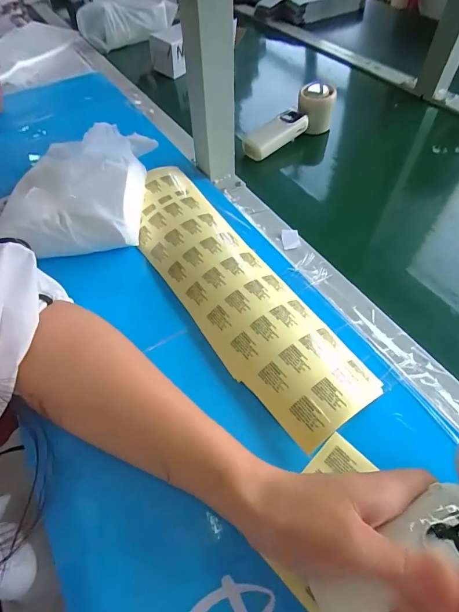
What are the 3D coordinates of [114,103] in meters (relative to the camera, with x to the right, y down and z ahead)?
(-0.212, -0.373, 0.633)

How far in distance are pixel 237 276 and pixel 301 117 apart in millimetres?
334

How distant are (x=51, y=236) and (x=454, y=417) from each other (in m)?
0.409

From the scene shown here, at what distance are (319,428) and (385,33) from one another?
1.314m

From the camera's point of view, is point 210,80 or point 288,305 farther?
point 210,80

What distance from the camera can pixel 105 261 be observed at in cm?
38.7

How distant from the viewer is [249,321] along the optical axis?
30.1 centimetres

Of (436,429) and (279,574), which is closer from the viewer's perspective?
(279,574)

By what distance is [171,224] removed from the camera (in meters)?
0.386

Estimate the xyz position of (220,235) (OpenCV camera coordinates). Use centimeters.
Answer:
(-1.0, -7.6, 37.0)

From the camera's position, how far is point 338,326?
327mm

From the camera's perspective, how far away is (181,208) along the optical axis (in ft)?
1.312

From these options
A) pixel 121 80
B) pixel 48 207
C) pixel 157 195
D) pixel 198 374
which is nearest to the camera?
pixel 198 374

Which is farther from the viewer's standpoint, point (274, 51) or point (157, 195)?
point (274, 51)

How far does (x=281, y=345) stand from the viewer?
0.286 meters

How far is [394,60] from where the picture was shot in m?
1.175

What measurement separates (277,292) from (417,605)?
0.242m

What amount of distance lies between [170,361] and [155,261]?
0.116m

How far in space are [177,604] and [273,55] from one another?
1.473 m

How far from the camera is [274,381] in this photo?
0.891 ft

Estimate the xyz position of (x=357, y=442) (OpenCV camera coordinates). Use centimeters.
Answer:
(9.9, 10.6, 26.6)

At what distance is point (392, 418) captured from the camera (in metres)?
0.274

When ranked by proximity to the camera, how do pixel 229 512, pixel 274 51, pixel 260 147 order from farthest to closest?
pixel 274 51, pixel 260 147, pixel 229 512
